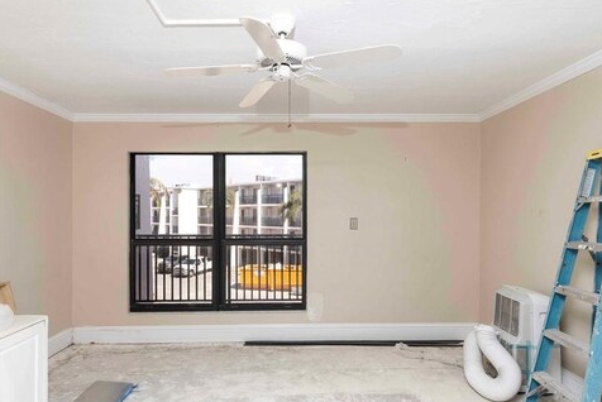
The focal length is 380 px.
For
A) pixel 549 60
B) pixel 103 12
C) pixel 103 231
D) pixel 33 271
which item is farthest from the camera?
pixel 103 231

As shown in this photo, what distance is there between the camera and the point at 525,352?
118 inches

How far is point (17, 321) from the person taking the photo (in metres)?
2.24

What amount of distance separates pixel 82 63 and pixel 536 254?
387 cm

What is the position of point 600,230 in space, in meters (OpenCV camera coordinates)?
(1.96, 0.20, 2.62)

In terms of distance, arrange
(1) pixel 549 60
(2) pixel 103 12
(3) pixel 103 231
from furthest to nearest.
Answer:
(3) pixel 103 231 > (1) pixel 549 60 > (2) pixel 103 12

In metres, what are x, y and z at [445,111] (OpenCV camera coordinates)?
(1.51, -0.93, 4.15)

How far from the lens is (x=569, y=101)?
2.99 meters

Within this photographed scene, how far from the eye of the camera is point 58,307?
3.72 meters

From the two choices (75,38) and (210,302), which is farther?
(210,302)

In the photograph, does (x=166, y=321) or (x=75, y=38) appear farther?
(x=166, y=321)

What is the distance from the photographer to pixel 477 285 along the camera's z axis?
14.1ft

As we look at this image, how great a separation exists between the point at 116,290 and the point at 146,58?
8.46 feet

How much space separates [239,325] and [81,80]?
279 centimetres

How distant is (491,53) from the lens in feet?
8.64

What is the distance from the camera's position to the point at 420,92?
137 inches

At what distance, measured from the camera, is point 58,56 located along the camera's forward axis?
252cm

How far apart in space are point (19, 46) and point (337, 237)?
3.17m

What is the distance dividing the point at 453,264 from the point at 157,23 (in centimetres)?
370

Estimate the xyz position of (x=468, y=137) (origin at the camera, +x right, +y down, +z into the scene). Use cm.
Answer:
(182, -69, 432)

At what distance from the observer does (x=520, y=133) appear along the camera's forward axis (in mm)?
3576

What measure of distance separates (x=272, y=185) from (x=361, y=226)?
3.55ft

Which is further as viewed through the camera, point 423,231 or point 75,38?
point 423,231
